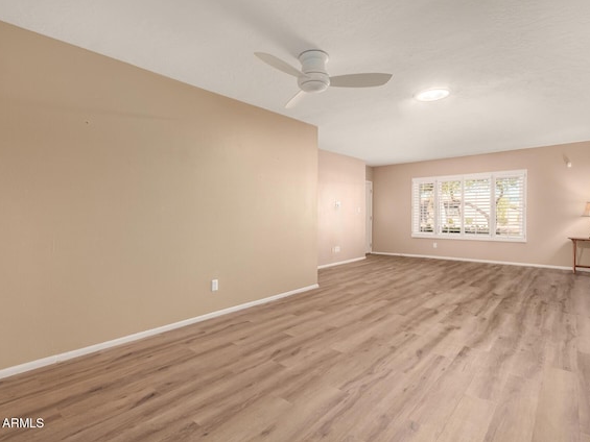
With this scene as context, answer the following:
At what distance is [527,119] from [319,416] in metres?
5.09

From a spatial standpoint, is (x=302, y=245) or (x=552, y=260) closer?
(x=302, y=245)

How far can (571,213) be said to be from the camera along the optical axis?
604cm

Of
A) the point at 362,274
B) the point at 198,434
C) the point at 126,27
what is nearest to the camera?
the point at 198,434

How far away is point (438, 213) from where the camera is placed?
7826mm

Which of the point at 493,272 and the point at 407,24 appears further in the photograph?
the point at 493,272

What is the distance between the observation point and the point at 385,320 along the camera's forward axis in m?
3.36

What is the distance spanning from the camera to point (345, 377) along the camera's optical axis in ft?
7.22

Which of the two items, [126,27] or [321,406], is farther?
[126,27]

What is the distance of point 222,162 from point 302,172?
1401 millimetres

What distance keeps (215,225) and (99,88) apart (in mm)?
1700

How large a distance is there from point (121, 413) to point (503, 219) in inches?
304

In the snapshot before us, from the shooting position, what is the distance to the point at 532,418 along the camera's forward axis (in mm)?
1716

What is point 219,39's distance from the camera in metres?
2.53

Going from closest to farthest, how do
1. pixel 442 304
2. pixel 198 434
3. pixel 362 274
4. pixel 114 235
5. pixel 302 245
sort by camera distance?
pixel 198 434 → pixel 114 235 → pixel 442 304 → pixel 302 245 → pixel 362 274

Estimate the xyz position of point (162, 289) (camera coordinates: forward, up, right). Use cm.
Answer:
(316, -70, -135)

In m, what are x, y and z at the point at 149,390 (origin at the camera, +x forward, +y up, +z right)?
(2.10, -1.15, -0.98)

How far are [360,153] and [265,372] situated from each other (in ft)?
19.2

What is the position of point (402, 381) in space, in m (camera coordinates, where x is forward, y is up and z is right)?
(2.14, -1.13, 0.76)

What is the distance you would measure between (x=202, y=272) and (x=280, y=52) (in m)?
2.39

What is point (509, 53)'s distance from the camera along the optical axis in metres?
2.64

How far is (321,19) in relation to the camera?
2233mm

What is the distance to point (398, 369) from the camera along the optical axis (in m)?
2.30
